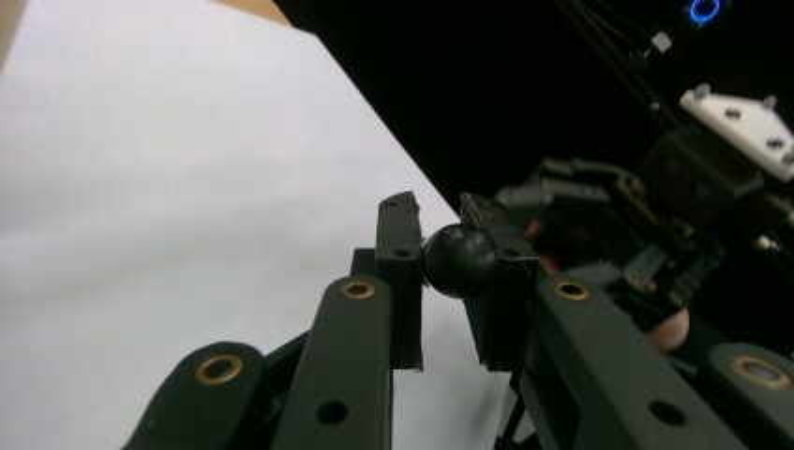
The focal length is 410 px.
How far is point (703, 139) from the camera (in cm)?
18.4
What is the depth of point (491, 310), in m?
0.082
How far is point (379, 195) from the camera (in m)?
0.429
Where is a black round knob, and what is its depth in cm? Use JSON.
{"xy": [457, 259], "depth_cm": 8.2}
